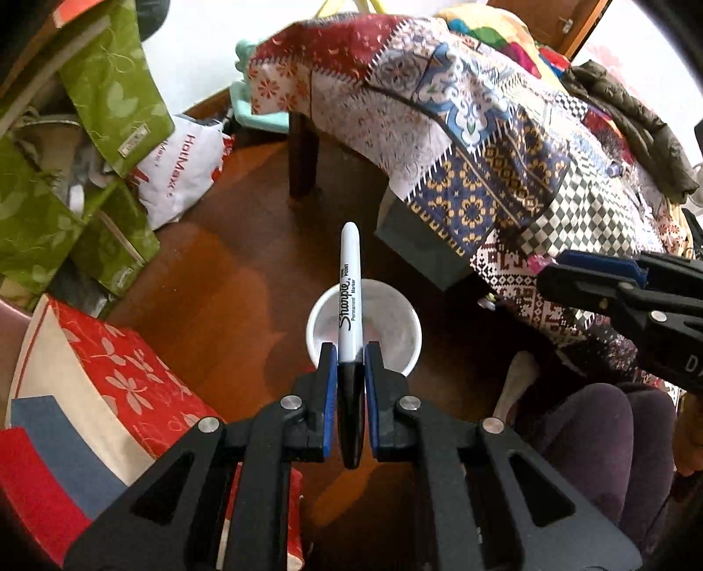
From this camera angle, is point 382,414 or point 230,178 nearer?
point 382,414

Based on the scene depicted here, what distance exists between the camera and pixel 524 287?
340 mm

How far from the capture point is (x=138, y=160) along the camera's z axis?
0.299 meters

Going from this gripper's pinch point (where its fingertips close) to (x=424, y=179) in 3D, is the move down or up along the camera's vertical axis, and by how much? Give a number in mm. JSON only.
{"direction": "up", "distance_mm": 156}

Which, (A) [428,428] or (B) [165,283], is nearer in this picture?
(A) [428,428]

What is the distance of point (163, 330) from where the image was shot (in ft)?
1.718

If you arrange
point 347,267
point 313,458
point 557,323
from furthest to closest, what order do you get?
point 557,323, point 347,267, point 313,458

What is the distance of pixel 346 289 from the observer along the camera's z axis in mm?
133

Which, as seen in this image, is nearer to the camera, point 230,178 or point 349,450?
point 349,450

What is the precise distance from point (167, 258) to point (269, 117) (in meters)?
0.494

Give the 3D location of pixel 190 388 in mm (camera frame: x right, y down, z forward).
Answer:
(-362, 238, 495)

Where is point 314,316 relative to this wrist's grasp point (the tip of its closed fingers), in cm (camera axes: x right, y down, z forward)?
(-5.7, 1.6, 28.2)

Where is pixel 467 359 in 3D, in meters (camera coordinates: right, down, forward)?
(0.295, 0.196, 0.625)

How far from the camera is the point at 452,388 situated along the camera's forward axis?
1.952ft

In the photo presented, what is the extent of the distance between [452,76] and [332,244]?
1.619 ft

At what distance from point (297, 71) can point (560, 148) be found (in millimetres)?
417

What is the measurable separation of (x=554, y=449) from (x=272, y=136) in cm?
108.3

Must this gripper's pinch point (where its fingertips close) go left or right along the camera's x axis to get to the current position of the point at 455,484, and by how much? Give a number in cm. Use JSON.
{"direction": "right", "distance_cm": 2.4}

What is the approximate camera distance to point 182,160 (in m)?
0.529

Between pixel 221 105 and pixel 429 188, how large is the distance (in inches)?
37.17

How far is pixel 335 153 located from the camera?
0.783 meters

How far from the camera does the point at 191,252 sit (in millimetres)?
600

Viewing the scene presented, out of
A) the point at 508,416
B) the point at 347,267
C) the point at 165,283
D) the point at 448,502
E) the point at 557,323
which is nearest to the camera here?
the point at 448,502

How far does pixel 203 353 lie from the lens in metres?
0.529

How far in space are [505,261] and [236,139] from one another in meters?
0.857

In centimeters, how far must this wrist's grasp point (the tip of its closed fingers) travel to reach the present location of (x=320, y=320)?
31.2

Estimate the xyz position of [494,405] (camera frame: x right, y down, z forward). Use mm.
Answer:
(379, 325, 592)
